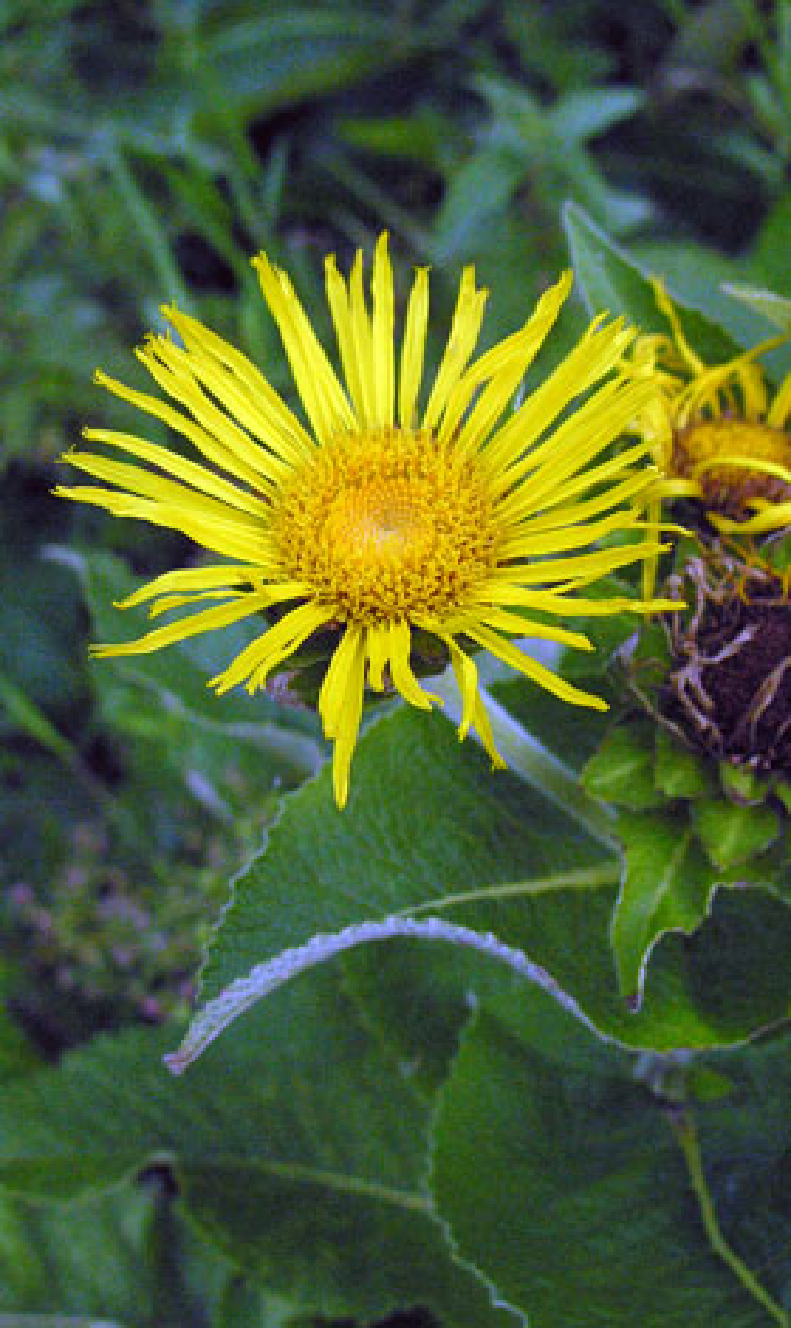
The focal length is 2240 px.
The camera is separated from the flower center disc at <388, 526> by 27cm.
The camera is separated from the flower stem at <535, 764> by 27cm.
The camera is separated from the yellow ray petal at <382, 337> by 27cm.
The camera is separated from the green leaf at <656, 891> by 25cm.
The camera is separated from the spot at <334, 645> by 26cm.
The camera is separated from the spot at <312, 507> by 27cm.
